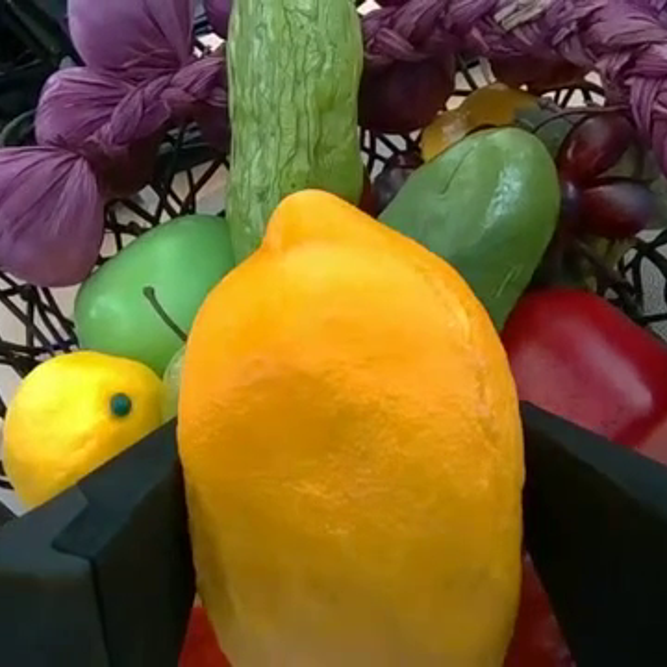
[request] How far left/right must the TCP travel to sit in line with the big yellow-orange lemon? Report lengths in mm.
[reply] 6 left
